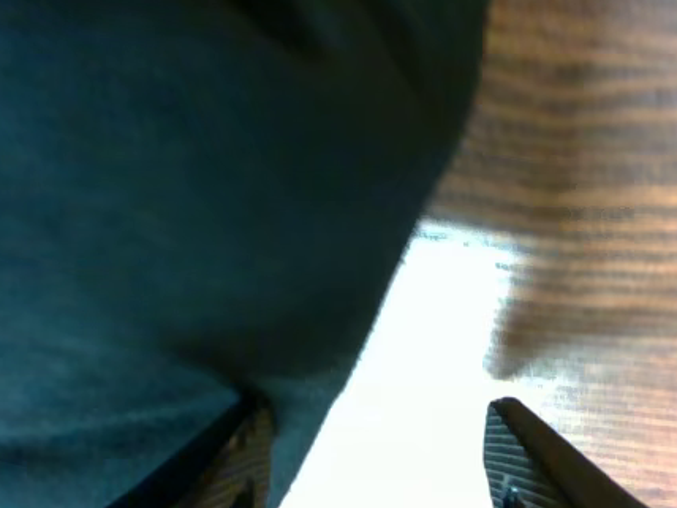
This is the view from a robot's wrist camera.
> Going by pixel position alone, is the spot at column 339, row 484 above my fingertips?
no
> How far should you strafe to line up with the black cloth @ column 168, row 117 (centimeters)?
3.3 centimeters left
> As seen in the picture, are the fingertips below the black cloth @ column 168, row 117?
yes
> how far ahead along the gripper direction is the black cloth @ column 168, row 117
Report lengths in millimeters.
10 millimeters
